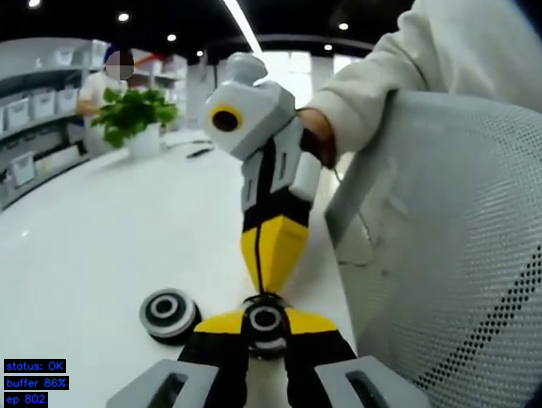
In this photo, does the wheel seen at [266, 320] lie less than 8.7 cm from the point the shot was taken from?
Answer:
no
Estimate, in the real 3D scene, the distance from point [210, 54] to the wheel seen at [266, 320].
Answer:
537 cm
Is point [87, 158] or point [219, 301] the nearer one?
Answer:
point [219, 301]
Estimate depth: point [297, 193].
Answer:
14 cm
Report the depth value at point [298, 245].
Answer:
14 cm
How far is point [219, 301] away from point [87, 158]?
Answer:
246 cm
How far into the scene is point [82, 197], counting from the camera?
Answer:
36 cm
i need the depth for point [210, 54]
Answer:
388 cm
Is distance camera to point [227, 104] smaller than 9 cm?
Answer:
no
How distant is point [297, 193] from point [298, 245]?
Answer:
3 cm
